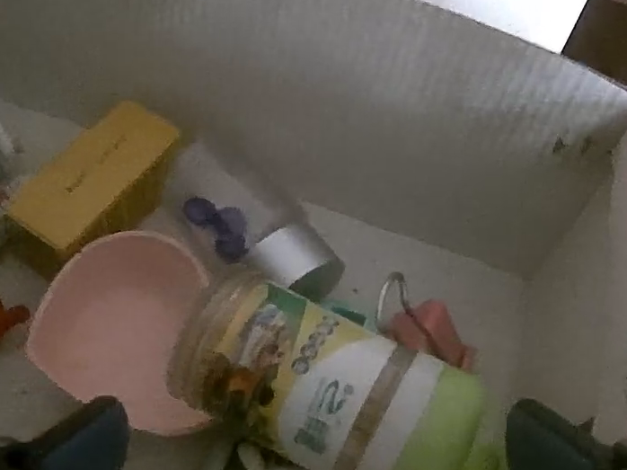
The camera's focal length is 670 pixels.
Width of the green-lidded spice jar please. In meters, please.
about 0.042 m
Give the true size of the green-lidded spice jar along its longest axis. In meters, please.
about 0.084 m
please estimate depth for the green-lidded spice jar
In meters, please.
about 0.165 m
